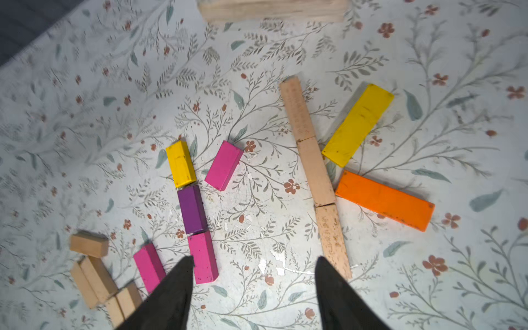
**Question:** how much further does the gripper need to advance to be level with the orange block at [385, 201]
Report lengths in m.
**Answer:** 0.098

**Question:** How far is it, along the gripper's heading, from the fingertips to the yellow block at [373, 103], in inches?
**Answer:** 5.9

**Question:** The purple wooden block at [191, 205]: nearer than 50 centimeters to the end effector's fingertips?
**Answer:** yes

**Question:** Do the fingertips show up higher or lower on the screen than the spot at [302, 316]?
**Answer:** higher

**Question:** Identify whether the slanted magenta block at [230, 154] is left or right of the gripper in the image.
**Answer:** left

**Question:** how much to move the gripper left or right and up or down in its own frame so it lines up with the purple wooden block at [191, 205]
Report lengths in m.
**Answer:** left by 0.094 and down by 0.083

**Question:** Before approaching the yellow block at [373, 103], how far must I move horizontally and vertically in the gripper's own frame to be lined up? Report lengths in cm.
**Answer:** right by 12.9 and up by 5.0

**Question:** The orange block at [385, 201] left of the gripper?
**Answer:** no

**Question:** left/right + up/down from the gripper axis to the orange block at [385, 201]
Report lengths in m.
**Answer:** right by 0.138 and down by 0.036

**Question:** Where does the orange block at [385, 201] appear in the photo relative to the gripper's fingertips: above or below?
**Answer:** above

